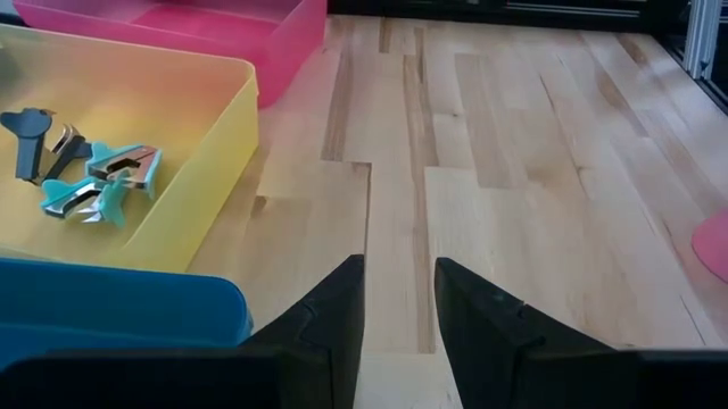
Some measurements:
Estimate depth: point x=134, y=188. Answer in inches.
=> I'd estimate 11.0 inches.
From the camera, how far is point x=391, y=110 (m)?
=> About 0.356 metres from the camera.
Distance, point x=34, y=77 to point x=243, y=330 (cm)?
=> Roughly 35.6 centimetres in a straight line.
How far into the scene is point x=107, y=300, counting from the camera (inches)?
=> Its depth is about 7.2 inches.
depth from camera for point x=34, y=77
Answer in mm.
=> The depth is 335 millimetres.
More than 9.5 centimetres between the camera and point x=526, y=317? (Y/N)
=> N
